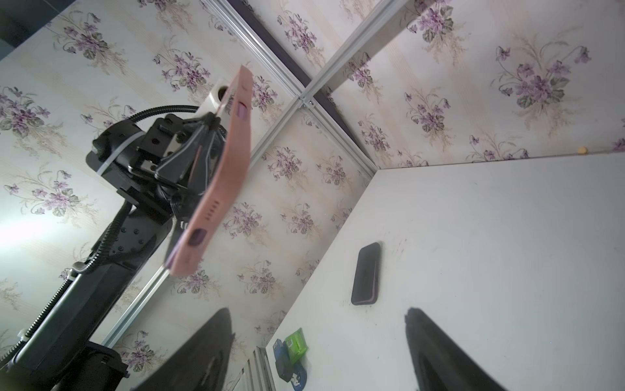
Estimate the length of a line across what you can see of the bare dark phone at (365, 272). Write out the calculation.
Physical size: about 14.9 cm
Edge pixels: (363, 304), (368, 245)
Apparent size = sqrt((368 - 363)^2 + (304 - 245)^2) = 59 px
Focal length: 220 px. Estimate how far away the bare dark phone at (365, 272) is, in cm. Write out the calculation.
Depth = focal length * physical size / apparent size = 220 * 14.9 / 59 = 55.6 cm
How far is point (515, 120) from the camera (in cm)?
43.3
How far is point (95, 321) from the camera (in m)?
0.304
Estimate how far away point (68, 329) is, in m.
0.290
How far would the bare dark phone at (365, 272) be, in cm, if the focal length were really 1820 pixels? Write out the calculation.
Depth = focal length * physical size / apparent size = 1820 * 14.9 / 59 = 459.6 cm
